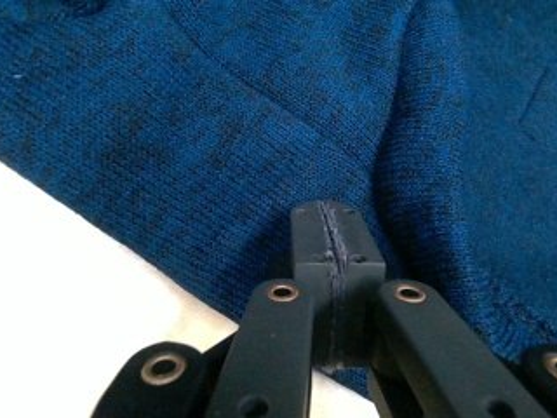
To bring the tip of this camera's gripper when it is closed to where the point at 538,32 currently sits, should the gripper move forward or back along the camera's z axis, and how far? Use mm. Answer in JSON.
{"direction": "forward", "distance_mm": 22}

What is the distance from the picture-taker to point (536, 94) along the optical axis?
124mm

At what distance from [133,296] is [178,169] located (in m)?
0.042

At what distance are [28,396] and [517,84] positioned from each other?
17.5 centimetres

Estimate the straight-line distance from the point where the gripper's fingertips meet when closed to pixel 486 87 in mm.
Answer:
74

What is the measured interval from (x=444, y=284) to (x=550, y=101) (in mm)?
81

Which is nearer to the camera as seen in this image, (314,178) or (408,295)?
(408,295)

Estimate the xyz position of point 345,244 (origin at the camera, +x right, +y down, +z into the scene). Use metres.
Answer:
(0.014, 0.008, 0.081)

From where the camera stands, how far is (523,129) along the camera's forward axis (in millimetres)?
118

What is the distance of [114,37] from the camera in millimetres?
116

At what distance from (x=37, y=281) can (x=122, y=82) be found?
6.1cm

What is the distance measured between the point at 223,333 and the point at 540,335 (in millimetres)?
83

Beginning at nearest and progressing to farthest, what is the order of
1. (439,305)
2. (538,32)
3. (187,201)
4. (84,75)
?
(439,305) < (187,201) < (84,75) < (538,32)

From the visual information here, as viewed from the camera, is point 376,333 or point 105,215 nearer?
point 376,333

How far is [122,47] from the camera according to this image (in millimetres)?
115

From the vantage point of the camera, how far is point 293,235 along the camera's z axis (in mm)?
85

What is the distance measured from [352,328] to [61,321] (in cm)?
8.0

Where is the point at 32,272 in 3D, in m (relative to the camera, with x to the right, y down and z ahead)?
(-0.068, 0.018, 0.106)

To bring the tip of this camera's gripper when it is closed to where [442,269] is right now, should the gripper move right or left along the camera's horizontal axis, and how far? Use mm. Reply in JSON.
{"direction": "right", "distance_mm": 28}

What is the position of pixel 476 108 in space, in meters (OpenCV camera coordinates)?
(0.063, -0.032, 0.118)

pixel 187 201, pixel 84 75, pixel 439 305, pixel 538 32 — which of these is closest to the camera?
pixel 439 305

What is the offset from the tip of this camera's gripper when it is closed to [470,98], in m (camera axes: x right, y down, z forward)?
(0.049, -0.043, 0.006)

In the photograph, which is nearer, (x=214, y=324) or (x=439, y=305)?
(x=439, y=305)

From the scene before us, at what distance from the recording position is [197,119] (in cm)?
9.5

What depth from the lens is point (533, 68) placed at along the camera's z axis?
128mm

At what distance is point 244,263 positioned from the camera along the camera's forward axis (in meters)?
0.093

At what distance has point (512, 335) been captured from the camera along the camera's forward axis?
0.097 metres
